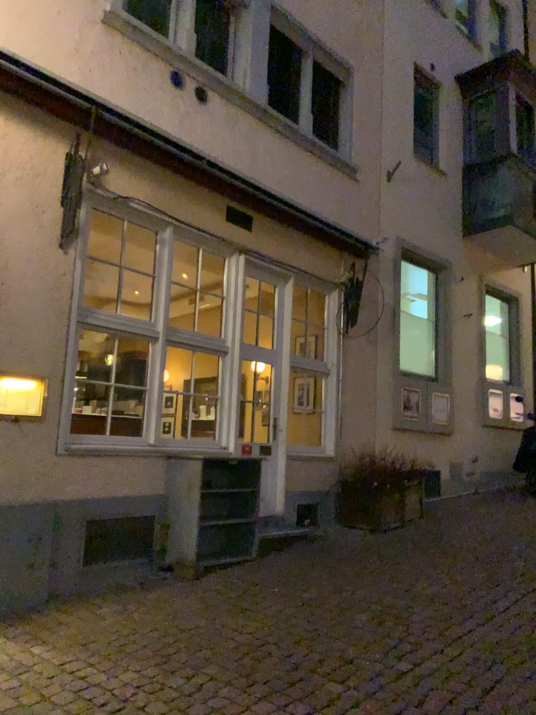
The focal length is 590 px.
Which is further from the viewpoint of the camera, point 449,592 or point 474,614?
point 449,592

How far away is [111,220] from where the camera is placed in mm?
4930

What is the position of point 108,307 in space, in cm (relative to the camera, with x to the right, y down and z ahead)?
(-130, -35, 491)

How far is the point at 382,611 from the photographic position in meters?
3.82

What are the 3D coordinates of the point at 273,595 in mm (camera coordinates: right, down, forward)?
(47, 1709, 4148)

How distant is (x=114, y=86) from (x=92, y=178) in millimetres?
778

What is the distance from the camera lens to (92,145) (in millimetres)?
4637

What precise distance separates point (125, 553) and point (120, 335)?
67.4 inches

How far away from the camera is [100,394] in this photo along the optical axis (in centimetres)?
469

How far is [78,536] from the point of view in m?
4.28

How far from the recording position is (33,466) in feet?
13.6

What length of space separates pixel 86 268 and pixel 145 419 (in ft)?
4.28

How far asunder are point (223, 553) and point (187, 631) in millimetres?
1257

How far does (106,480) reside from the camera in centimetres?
461

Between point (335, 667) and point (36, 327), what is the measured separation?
293 centimetres

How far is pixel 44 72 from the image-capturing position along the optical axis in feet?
14.3

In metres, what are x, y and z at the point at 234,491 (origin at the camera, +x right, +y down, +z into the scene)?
(-0.27, 1.16, 4.89)

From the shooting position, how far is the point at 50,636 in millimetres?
3424

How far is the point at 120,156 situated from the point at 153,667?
3.69 metres
